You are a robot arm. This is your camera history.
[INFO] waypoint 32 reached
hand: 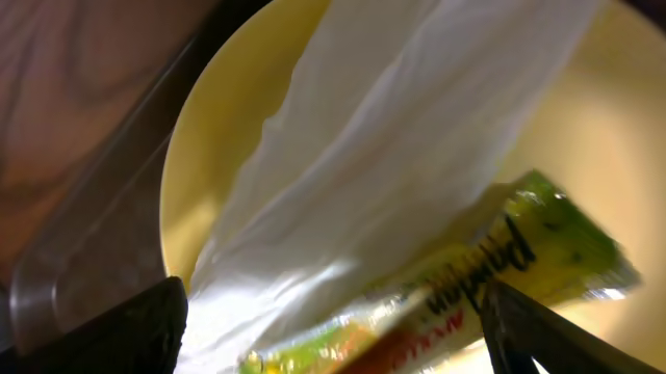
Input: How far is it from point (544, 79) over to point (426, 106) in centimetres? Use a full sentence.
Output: In the real scene, point (544, 79) and point (426, 106) are separated by 3.7 cm, point to point.
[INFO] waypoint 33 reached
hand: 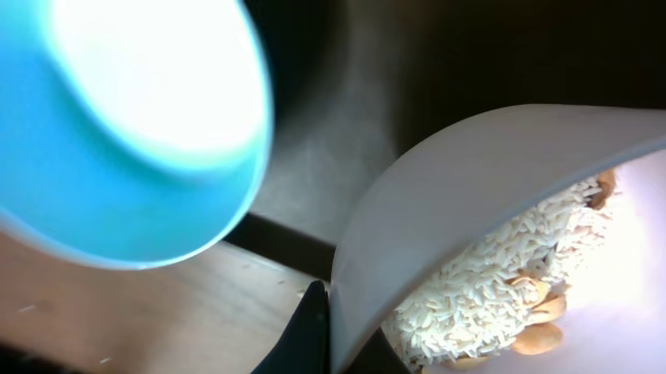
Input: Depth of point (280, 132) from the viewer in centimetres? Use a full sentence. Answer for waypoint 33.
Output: From where the picture was taken, point (280, 132) is about 15.1 cm away.
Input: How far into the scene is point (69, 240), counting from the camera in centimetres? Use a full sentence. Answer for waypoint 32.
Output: Relative to the camera, point (69, 240) sits at a depth of 18.7 cm.
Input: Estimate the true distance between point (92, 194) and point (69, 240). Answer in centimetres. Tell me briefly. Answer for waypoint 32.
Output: The Euclidean distance from point (92, 194) to point (69, 240) measures 3.3 cm.
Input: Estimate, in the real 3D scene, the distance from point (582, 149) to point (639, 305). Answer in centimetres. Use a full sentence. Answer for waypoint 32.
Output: Point (639, 305) lies at a distance from point (582, 149) of about 5.4 cm.
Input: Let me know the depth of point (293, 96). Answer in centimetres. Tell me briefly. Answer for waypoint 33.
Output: Point (293, 96) is at a depth of 14.4 cm.
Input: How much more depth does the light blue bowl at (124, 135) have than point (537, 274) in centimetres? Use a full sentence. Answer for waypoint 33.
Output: Behind point (537, 274), at a greater camera distance, sits the light blue bowl at (124, 135), by 2.5 cm.
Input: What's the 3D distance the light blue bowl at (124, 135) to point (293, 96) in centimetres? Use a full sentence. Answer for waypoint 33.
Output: The 3D distance between the light blue bowl at (124, 135) and point (293, 96) comes to 8.1 cm.
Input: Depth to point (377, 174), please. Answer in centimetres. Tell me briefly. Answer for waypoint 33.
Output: Point (377, 174) has a depth from the camera of 15.4 cm.
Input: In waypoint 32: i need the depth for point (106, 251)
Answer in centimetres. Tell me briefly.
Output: The range from the camera to point (106, 251) is 17.9 cm.
